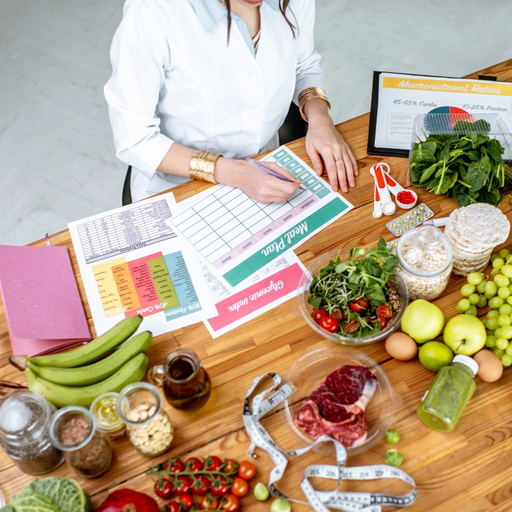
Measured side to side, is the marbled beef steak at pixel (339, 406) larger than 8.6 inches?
No.
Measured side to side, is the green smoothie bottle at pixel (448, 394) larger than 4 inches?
No.
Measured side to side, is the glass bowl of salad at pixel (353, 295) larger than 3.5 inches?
Yes.
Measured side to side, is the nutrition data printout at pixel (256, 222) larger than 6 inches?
Yes.
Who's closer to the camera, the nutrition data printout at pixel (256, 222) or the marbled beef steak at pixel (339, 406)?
The marbled beef steak.
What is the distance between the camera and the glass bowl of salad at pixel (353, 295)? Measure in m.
~1.221 metres.
